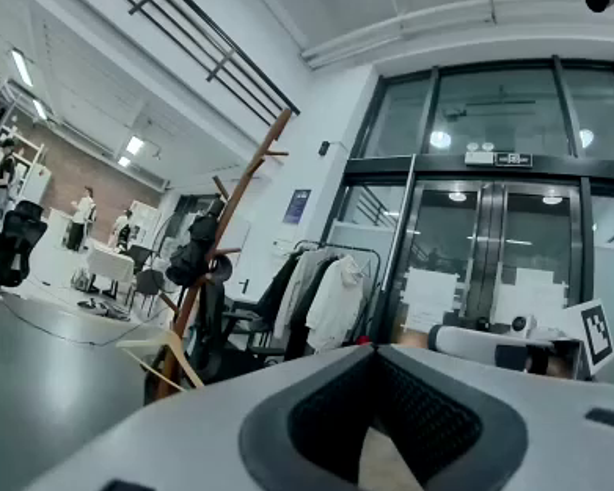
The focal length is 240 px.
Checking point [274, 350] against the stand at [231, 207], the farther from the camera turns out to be point [274, 350].
